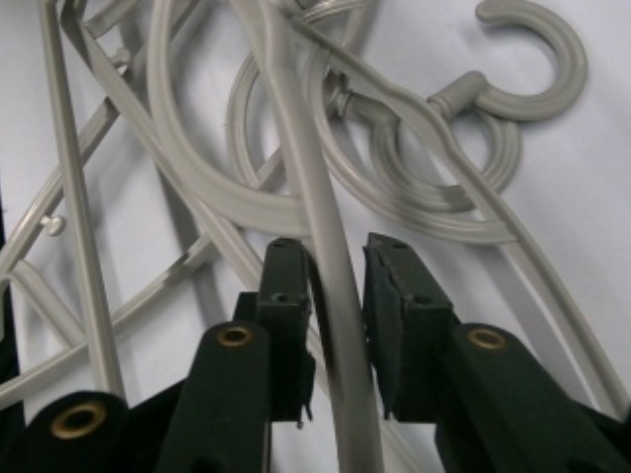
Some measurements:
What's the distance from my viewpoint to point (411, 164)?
Point (411, 164) sits about 0.200 meters away.
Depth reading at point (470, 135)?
The camera is 0.202 meters from point (470, 135).
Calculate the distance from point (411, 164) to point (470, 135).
About 0.031 meters apart.
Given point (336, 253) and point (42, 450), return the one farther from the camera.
Looks like point (336, 253).
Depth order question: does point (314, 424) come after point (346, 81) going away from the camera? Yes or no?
no
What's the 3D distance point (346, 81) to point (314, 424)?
Around 0.153 meters, point to point.
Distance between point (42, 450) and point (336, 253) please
Approximately 0.060 meters.
